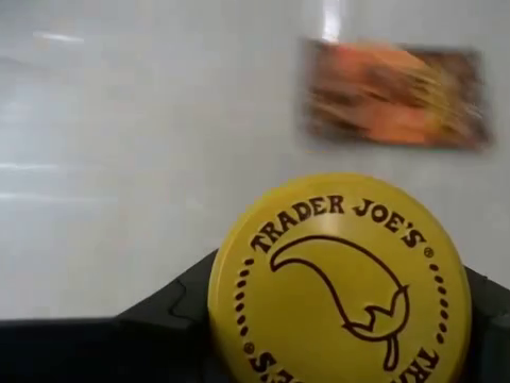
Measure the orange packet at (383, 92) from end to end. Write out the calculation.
Actual size ≈ 12.9 cm
Edge pixels: (305, 86), (483, 101)
Size in the image = √((483 − 305)² + (101 − 86)²) = 179 px
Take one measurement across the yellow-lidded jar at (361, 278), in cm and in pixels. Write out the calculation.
Actual size ≈ 5.0 cm
Edge pixels: (209, 278), (465, 278)
Size in the image = 465 − 209 = 256 px
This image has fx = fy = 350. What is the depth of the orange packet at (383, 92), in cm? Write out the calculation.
Depth = focal length × actual size / size in the image = 350 × 12.9 / 179 = 25.2 cm
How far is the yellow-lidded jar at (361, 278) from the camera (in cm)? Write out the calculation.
Depth = focal length × actual size / size in the image = 350 × 5.0 / 256 = 6.8 cm
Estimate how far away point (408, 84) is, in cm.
24.3
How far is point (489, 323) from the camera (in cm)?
6.1
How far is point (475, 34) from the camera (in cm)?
26.6
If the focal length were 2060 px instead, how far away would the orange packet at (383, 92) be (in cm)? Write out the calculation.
Depth = focal length × actual size / size in the image = 2060 × 12.9 / 179 = 148.5 cm
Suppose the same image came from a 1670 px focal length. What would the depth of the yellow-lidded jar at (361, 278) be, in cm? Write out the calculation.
Depth = focal length × actual size / size in the image = 1670 × 5.0 / 256 = 32.6 cm
